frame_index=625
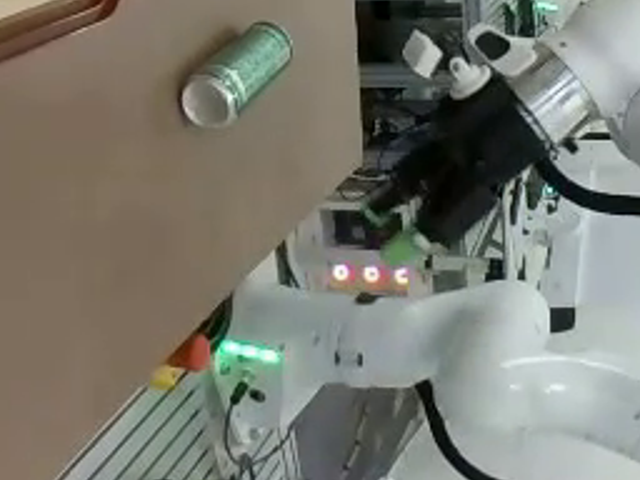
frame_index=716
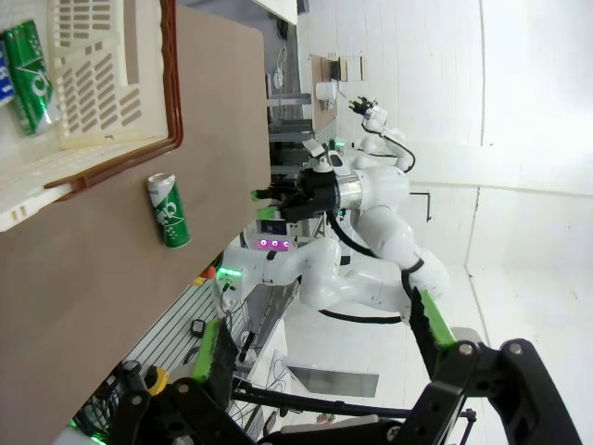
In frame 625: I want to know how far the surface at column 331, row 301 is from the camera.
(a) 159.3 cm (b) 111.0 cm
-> b
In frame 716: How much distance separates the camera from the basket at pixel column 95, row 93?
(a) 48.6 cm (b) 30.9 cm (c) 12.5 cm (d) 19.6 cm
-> b
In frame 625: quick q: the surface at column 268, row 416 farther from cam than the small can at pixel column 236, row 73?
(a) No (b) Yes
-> b
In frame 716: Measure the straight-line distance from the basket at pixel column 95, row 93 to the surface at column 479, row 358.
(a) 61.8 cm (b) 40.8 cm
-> b
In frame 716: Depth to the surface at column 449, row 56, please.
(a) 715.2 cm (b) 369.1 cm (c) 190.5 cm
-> b
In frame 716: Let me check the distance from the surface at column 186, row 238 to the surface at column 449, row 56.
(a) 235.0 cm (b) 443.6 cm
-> b
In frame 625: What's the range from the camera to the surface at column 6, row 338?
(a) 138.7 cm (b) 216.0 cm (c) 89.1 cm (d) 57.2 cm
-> d
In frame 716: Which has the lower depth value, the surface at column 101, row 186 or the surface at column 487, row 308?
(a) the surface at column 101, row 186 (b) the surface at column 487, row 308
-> a
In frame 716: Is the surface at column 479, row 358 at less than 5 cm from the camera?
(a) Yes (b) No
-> b
